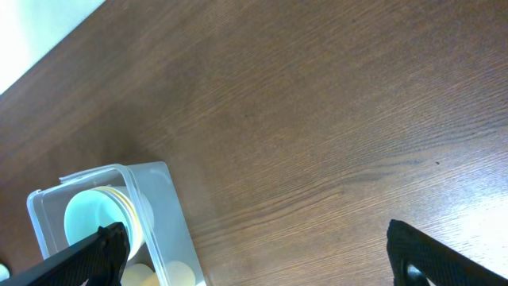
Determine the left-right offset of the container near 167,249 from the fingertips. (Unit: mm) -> I'd say 111 mm left.
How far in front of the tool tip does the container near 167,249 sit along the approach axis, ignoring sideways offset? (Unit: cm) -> Looks like 17.2 cm.
